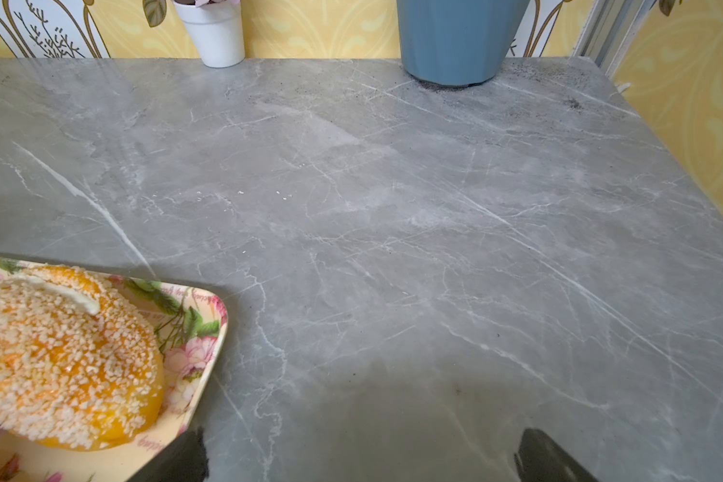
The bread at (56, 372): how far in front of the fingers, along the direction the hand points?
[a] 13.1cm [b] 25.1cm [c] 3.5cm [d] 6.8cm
c
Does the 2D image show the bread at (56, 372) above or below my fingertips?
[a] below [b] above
b
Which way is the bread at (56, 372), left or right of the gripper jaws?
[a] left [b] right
a
